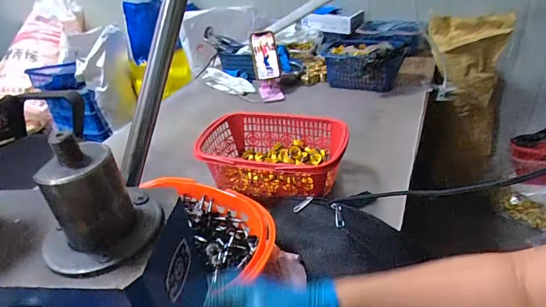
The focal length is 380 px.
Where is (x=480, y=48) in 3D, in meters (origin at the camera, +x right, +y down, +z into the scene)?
(0.682, -0.345, 1.244)

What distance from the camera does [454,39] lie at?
4.154 feet

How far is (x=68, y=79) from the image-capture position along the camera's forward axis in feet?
5.456

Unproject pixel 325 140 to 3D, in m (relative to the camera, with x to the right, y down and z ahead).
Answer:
(0.109, -0.028, 0.794)

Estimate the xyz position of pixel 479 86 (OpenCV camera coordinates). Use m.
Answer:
(0.705, -0.229, 1.291)

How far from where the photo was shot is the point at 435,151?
141.5cm

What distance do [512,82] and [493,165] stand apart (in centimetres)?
33.2

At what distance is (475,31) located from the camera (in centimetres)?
123.6

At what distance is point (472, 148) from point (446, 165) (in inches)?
4.34

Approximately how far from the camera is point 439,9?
4.005 feet

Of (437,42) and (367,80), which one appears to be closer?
(367,80)

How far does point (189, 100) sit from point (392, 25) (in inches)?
33.00

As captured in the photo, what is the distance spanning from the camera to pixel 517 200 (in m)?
1.384

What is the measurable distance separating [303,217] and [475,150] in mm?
1128

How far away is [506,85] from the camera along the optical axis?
1317mm

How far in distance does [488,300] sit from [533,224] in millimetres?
1259

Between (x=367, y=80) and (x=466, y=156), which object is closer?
(x=367, y=80)

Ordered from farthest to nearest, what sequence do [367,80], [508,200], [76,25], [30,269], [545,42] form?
[76,25], [508,200], [545,42], [367,80], [30,269]

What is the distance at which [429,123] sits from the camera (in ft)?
4.426

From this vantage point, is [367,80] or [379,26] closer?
[367,80]

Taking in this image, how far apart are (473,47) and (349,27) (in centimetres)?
42.8

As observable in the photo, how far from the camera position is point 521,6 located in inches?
45.71

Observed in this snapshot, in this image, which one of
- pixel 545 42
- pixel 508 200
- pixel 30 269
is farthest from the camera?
pixel 508 200
